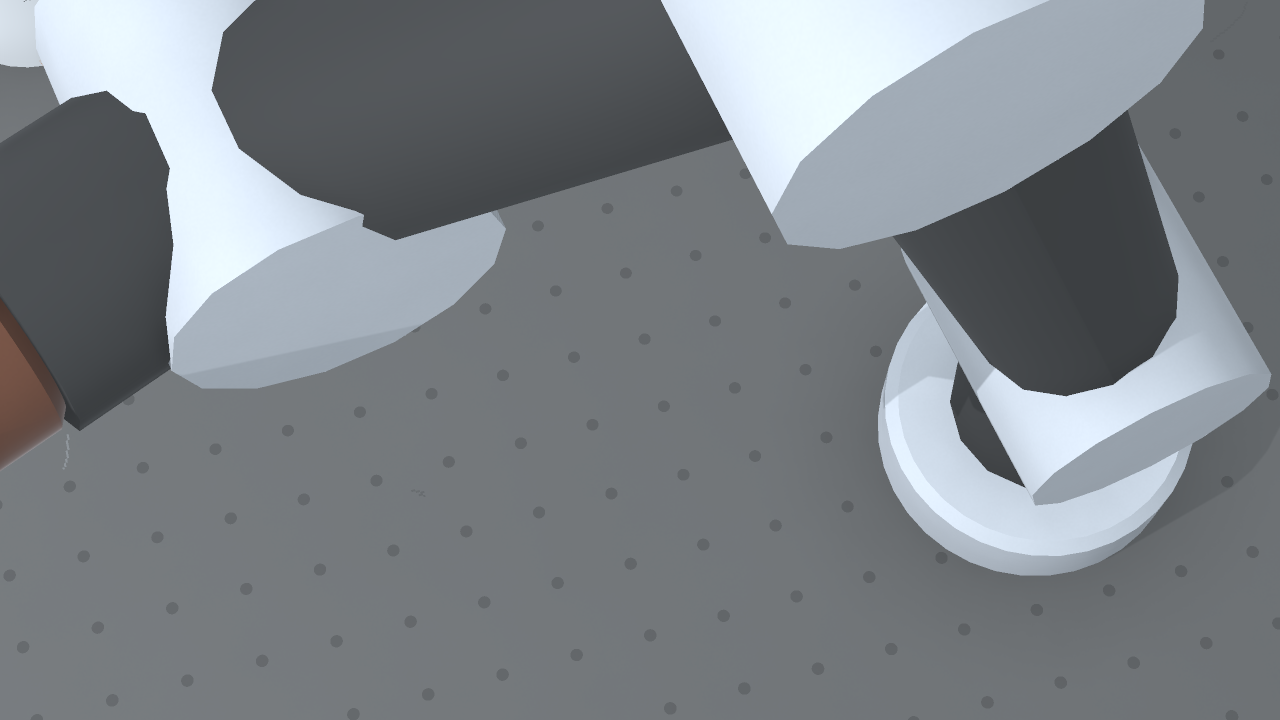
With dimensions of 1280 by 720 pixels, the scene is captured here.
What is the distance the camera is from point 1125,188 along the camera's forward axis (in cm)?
52.7

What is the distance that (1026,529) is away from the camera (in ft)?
2.524

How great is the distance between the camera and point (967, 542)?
78.0 centimetres

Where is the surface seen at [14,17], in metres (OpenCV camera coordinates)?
(-0.214, -0.117, 0.821)

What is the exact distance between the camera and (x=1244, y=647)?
79.2 centimetres

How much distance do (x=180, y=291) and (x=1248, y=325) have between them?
1.489 ft

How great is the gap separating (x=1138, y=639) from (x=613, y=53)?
445mm

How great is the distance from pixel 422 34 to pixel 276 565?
39.5cm

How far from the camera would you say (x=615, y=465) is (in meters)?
0.814

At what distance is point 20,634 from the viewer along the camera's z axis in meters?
0.797

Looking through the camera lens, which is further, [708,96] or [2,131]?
[2,131]

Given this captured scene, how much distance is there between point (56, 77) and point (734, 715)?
35.5cm

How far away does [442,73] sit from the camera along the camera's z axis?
0.436 metres

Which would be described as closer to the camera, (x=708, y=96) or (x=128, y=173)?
(x=708, y=96)

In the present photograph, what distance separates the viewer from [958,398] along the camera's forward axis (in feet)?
2.518

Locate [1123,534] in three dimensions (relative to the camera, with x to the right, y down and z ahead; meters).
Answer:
(0.156, 0.056, 0.772)

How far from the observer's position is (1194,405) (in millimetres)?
674

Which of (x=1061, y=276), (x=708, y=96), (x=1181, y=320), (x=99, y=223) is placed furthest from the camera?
(x=1181, y=320)

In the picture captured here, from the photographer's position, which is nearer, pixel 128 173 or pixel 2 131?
pixel 128 173

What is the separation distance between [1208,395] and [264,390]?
32.6 cm

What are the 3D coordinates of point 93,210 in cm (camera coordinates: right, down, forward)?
(-11.1, -3.0, 48.7)

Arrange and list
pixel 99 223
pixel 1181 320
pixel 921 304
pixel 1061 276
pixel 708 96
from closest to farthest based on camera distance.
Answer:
pixel 708 96, pixel 99 223, pixel 1061 276, pixel 1181 320, pixel 921 304

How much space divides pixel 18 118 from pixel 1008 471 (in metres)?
0.373
